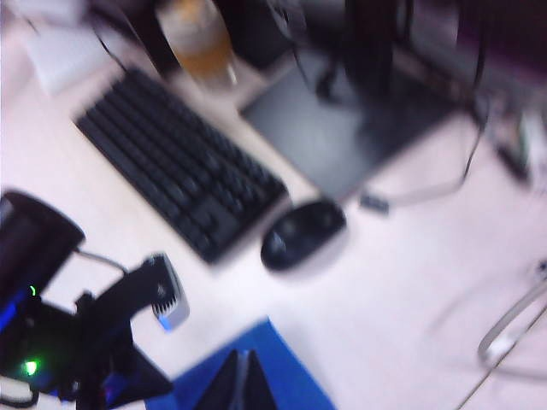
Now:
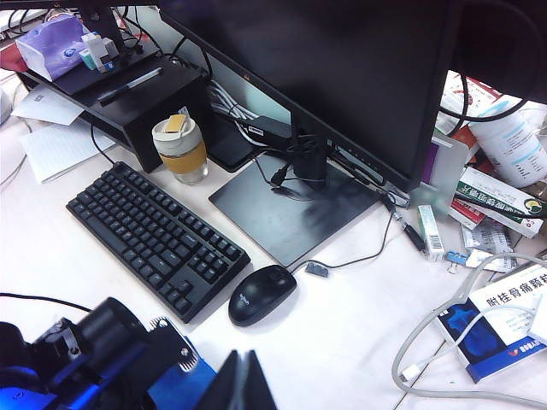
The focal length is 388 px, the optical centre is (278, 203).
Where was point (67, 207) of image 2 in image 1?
[77, 124]
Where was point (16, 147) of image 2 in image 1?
[22, 53]
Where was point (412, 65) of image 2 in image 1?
out of view
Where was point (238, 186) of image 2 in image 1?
[274, 95]
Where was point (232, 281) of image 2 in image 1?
[264, 216]
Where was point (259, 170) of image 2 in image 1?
[300, 74]
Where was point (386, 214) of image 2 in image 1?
[473, 129]
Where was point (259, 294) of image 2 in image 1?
[299, 234]
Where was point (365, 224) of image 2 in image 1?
[442, 142]
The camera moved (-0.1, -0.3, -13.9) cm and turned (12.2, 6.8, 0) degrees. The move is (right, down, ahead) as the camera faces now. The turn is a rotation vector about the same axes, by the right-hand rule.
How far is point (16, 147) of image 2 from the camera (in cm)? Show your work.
In image 1: (22, 53)
Lens distortion: small
With the camera's turn undone = (22, 53) rotated by (-12.2, -6.8, 0) degrees = (-32, 133)
Parallax in x = -32 − 16 = -48 px
Pixels from centre = -32 − 278 = -310 px
Depth = (focal length × move right − pixels from centre × move ahead) ÷ parallax = (388 × (-0.1) − (-310) × (-13.9)) ÷ (-48) = (-38.8 − 4309) ÷ (-48) = -4347.8 ÷ (-48) = 90.6 cm
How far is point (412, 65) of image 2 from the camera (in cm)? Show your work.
In image 1: out of view, so can't triangulate
Depth by eye ≈ 29.1 cm
